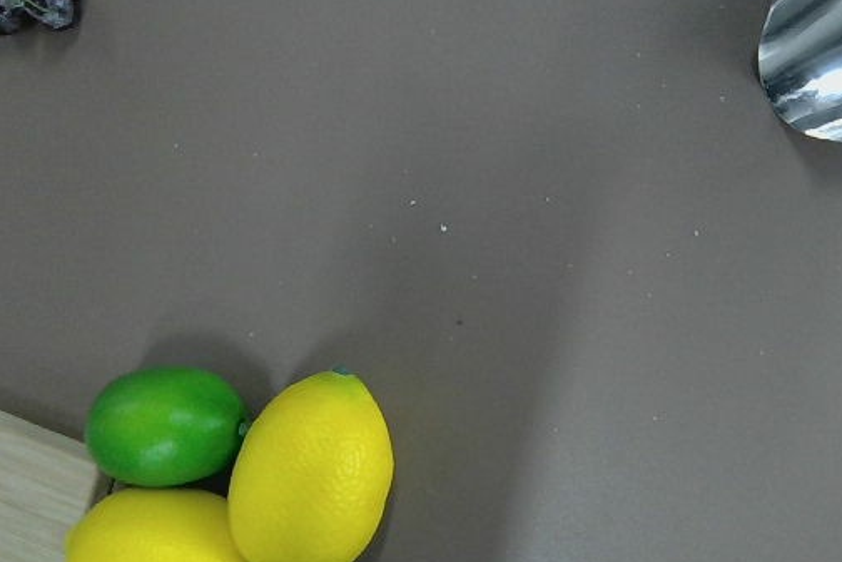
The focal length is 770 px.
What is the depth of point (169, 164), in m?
0.38
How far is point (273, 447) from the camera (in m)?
0.32
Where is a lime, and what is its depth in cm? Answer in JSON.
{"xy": [167, 427], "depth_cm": 33.4}
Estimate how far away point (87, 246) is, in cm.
38.8
